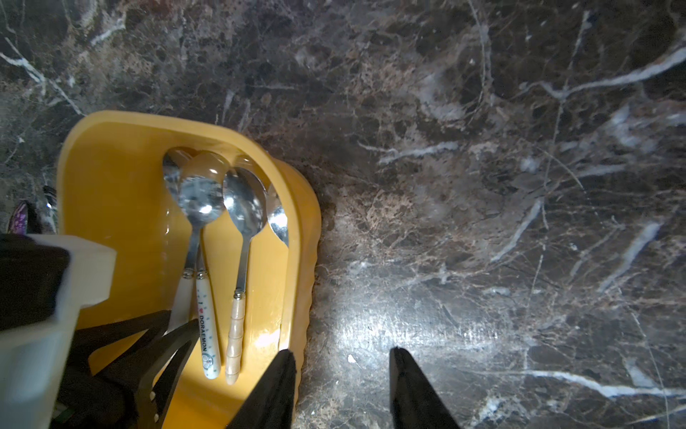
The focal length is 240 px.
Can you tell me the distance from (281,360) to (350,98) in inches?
5.71

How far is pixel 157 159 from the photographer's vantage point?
18.0cm

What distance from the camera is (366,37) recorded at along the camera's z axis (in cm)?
15.2

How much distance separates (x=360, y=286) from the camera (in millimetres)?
175

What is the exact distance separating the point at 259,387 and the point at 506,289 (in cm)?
15.1

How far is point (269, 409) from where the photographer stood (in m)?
0.064

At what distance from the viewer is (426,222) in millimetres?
158

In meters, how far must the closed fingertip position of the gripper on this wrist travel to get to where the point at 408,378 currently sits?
0.030

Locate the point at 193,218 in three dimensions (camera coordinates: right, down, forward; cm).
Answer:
(-11.1, -0.1, 18.3)

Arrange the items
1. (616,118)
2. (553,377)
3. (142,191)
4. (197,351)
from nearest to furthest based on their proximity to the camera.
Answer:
(616,118) < (553,377) < (142,191) < (197,351)

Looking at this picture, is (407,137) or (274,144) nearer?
(407,137)

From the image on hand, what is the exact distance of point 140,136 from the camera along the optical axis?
0.154 metres

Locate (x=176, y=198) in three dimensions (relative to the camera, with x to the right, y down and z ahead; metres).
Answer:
(-0.127, -0.016, 0.188)

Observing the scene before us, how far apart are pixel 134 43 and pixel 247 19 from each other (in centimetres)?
10.7

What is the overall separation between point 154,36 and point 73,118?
0.120 meters

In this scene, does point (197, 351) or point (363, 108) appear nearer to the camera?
point (363, 108)

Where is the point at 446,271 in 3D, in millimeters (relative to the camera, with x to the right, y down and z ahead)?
(71, 32, 159)

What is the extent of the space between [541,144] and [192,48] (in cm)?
24.8

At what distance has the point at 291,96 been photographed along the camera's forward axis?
0.170 meters

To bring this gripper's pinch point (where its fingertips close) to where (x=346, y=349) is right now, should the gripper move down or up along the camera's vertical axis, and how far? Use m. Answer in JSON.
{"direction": "down", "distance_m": 0.042}

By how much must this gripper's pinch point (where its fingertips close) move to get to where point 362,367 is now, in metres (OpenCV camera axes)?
(0.017, 0.054, 0.089)

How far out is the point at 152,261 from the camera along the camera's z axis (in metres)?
0.204

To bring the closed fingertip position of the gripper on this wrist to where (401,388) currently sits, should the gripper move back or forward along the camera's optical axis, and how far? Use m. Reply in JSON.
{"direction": "back", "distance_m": 0.018}

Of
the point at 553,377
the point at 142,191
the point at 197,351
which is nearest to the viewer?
the point at 553,377

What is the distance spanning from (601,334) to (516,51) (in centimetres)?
16.0

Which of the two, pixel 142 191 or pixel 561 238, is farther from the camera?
pixel 142 191

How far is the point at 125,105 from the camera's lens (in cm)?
21.0
